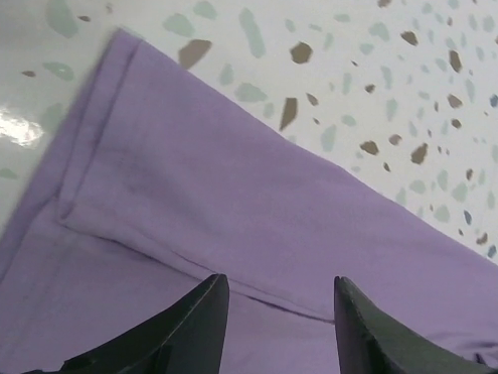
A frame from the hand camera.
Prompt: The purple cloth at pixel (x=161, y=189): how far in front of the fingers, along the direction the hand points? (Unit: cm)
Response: 8.9

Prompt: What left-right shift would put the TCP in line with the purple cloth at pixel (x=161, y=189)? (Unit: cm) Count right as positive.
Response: -7.5

